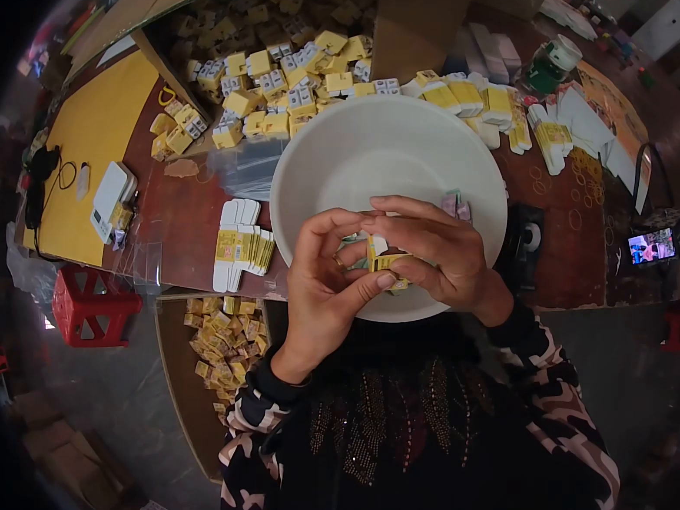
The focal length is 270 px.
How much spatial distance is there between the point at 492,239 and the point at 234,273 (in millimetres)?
405

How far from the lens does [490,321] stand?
0.849 ft

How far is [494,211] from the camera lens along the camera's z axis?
329mm

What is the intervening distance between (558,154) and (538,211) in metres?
0.17

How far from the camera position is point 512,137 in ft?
1.36

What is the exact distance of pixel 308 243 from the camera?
0.22 meters

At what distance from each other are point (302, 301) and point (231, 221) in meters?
0.29

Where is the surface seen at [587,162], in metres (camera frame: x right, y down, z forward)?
(0.576, -0.227, 0.400)

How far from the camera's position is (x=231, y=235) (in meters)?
0.43

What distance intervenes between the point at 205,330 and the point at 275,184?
0.59 meters

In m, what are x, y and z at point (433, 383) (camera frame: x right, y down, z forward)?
(0.093, 0.135, 0.242)

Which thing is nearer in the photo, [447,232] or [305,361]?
[447,232]

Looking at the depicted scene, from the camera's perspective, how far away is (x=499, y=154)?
431mm

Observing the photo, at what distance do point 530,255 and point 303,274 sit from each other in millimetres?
355

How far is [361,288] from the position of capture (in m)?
0.22

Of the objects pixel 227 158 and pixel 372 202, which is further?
pixel 227 158

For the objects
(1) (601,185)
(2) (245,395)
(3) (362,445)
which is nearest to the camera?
(3) (362,445)

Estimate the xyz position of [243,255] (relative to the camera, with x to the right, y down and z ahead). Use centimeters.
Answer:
(-15.9, 0.1, 42.1)

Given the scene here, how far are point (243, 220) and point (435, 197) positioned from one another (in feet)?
1.09

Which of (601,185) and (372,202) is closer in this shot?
(372,202)

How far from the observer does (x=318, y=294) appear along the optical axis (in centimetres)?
22.0

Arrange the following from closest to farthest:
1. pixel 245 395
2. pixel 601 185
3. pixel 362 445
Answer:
pixel 362 445 → pixel 245 395 → pixel 601 185

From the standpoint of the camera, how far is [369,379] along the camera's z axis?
275 mm
